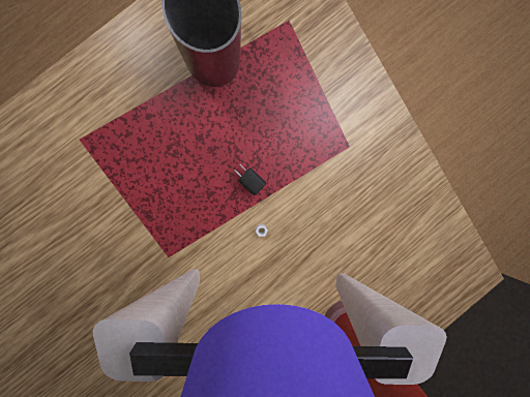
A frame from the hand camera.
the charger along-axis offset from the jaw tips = 205 mm
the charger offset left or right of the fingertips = left 21 mm
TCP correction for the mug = left 90 mm, then up 260 mm
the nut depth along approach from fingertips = 212 mm
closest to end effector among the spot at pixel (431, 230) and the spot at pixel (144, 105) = the spot at pixel (144, 105)
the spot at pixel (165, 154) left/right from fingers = left 165 mm
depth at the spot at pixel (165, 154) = 337 mm
